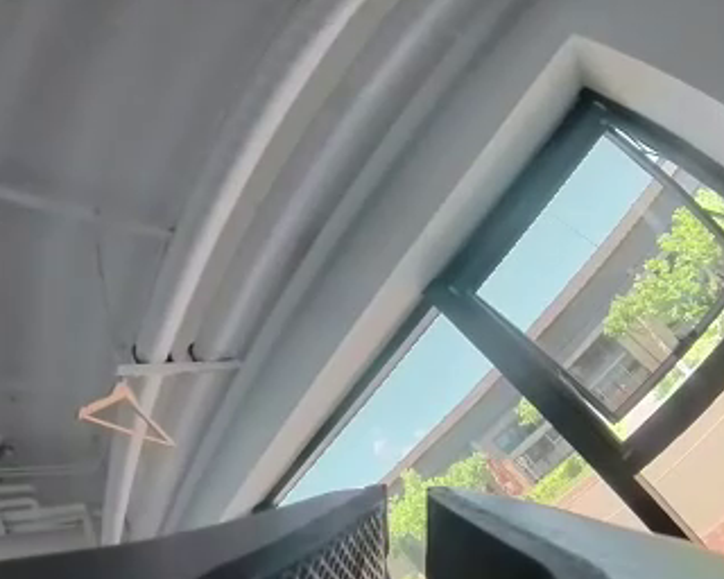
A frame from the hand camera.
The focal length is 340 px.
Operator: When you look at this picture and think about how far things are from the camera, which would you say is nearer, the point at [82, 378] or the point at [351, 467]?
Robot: the point at [351, 467]
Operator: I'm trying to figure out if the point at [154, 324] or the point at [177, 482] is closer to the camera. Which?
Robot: the point at [154, 324]
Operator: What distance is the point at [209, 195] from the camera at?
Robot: approximately 0.79 metres
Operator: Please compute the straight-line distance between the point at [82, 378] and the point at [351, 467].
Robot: approximately 2.16 metres
